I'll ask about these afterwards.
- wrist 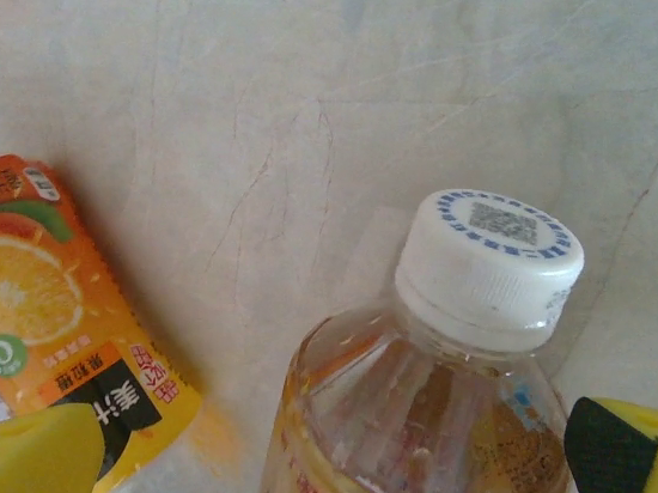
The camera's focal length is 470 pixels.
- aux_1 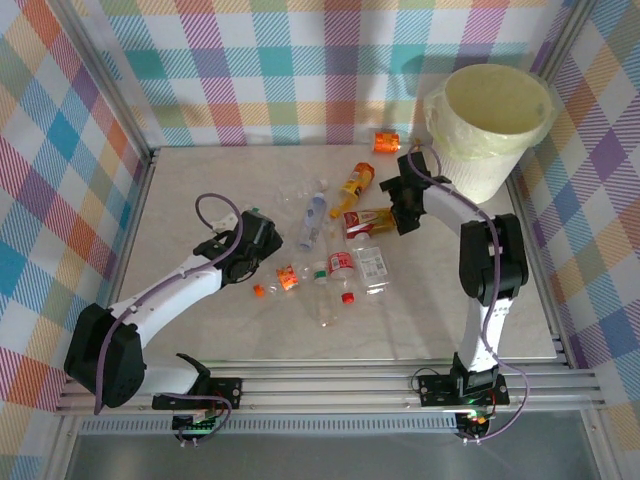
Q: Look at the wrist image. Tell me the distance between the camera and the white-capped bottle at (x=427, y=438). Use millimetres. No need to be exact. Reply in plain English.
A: That's 85 mm.
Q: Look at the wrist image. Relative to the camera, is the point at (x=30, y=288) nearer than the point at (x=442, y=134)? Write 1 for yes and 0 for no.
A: 0
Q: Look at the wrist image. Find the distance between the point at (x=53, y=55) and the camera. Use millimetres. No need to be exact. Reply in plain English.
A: 170 mm or so.
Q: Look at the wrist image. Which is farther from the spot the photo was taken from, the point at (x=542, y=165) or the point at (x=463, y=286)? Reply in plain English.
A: The point at (x=542, y=165) lies farther out.
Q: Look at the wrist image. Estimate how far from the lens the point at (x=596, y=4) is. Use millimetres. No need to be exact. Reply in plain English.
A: The point at (x=596, y=4) sits about 91 mm away.
